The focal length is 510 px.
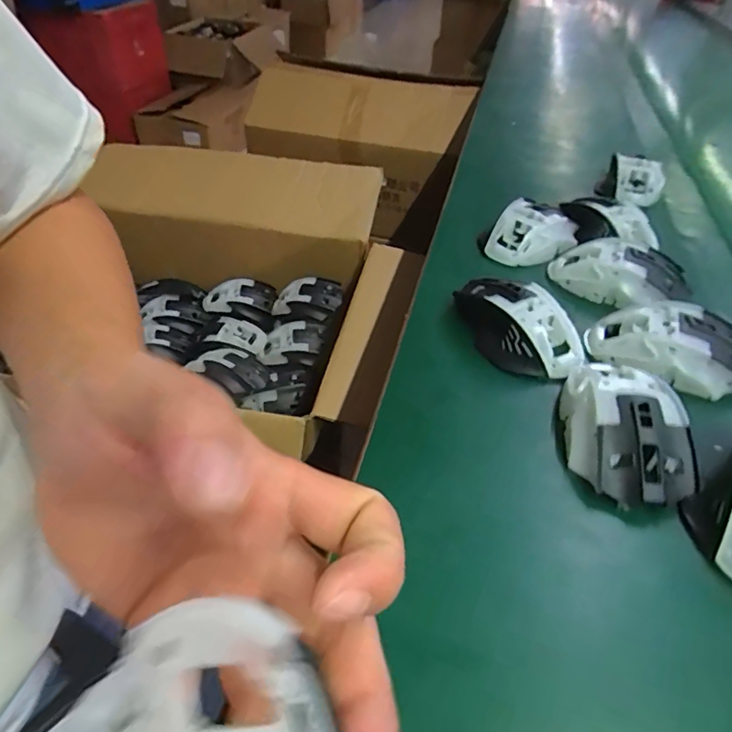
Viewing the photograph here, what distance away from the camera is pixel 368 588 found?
135mm

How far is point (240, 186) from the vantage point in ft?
3.084

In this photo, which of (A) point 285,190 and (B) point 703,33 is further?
(B) point 703,33

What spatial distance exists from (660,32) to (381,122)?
873mm

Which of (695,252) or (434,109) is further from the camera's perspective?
(434,109)

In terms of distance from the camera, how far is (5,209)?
0.932ft

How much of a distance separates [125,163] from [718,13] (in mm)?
1783

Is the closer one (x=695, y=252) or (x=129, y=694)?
(x=129, y=694)

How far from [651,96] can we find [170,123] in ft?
6.157

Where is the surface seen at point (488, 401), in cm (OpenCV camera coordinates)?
(8.9, 2.6, 36.7)

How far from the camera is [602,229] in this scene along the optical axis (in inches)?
18.58

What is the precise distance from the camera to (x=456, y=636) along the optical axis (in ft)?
0.913

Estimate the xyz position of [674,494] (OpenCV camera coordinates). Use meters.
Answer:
(0.178, 0.074, 0.293)

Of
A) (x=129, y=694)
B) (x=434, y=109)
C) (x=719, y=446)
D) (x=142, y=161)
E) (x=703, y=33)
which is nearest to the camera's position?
(x=129, y=694)

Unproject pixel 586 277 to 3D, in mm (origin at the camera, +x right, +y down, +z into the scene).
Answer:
(192, -77, 441)

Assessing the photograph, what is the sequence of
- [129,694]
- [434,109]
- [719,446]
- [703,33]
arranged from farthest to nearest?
[703,33]
[434,109]
[719,446]
[129,694]

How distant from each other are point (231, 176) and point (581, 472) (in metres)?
0.855

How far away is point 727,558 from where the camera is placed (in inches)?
10.41

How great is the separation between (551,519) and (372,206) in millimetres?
683

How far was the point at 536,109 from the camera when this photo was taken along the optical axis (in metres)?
0.836

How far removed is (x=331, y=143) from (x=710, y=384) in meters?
0.857

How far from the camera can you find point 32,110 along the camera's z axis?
11.05 inches

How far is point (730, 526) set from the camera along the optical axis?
268 mm
